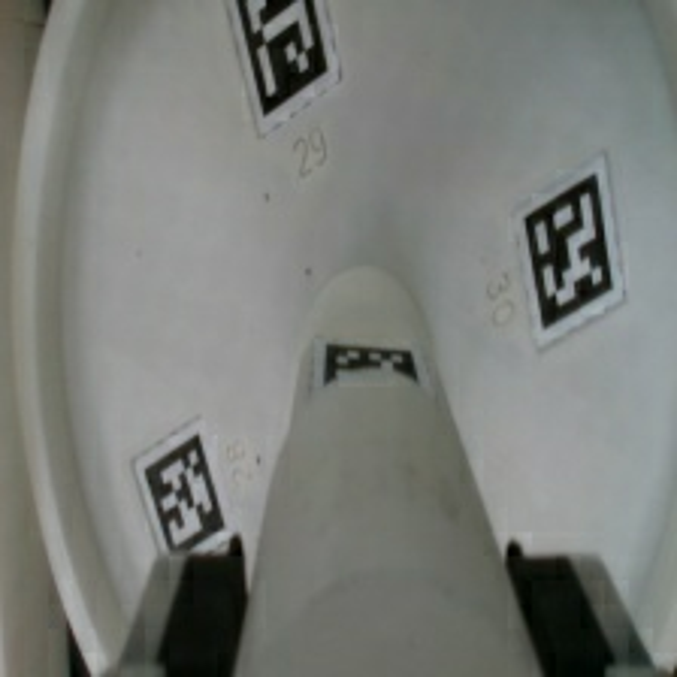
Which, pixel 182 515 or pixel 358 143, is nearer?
pixel 358 143

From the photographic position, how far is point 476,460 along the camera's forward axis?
0.477 ft

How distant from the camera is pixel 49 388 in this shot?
14.3 cm

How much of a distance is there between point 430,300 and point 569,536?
6.0cm

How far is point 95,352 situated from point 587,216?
0.145 meters

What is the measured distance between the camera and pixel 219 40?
13.0 cm

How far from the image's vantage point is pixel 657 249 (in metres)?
0.132

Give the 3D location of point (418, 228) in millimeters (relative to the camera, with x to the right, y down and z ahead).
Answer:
(21, -17, 136)

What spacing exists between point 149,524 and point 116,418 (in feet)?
0.073

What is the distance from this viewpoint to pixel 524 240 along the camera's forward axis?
134 mm

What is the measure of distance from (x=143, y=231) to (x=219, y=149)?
0.027 m

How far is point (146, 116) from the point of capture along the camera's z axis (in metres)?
0.134

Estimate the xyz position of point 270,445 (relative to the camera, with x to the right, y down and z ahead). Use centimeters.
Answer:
(-2.3, 2.0, 14.9)

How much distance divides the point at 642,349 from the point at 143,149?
5.73 inches

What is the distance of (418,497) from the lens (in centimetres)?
7.0

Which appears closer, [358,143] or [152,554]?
[358,143]

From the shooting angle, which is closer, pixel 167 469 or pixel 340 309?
pixel 340 309

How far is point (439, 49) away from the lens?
128mm

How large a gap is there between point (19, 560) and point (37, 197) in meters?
0.064

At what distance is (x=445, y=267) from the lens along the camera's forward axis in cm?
13.7

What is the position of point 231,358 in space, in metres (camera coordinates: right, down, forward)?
(-0.034, 0.004, 0.145)
